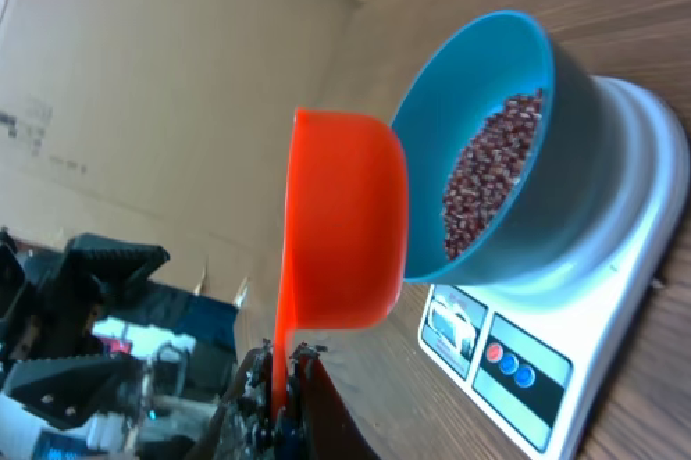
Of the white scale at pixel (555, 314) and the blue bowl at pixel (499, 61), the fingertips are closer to the white scale.
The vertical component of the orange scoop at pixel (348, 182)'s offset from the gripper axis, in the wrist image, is 3.3 cm up.
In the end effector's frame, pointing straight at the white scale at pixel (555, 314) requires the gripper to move down.
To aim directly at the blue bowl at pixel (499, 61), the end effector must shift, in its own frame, up.
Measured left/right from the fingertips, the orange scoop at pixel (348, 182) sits 1.2 cm right.
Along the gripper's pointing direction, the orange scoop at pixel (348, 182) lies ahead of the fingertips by 2.4 cm.
